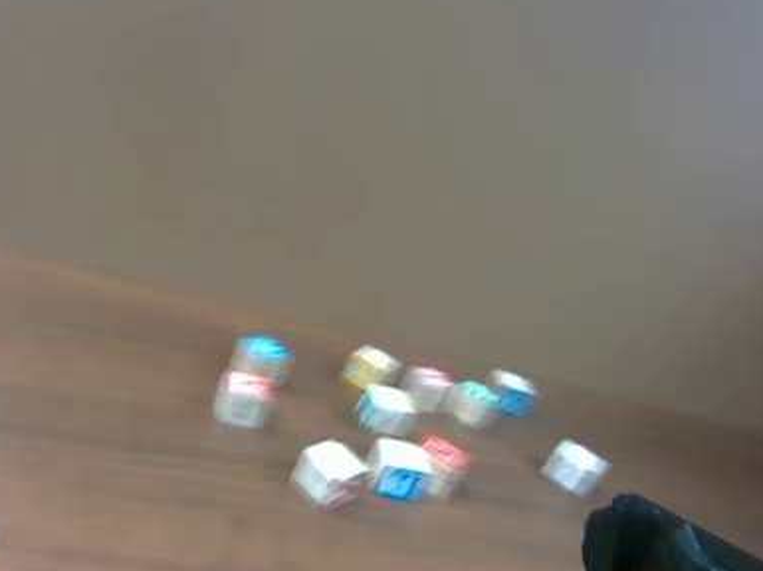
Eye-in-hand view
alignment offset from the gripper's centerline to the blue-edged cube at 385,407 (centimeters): right 7 and down 24
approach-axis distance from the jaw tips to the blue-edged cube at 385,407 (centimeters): 37
